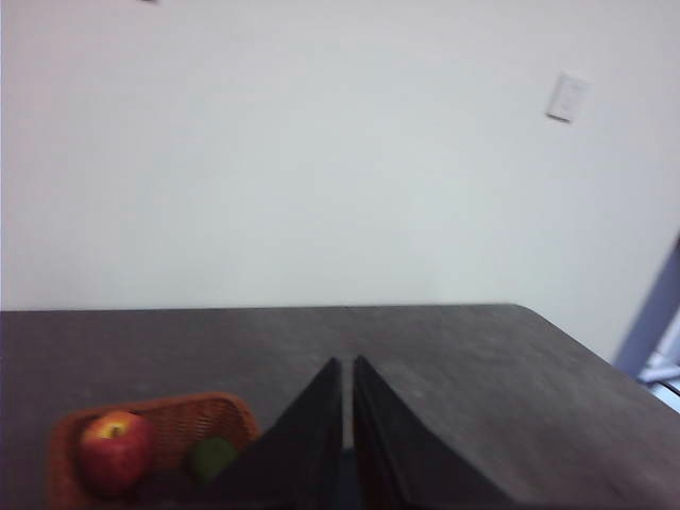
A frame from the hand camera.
If the next step is grabbing the red apple, which way, right or left in the camera image, should the gripper head?
Answer: Left
Does the green fruit at [210, 454] appear somewhere other than left of the photo's centre?
Answer: No
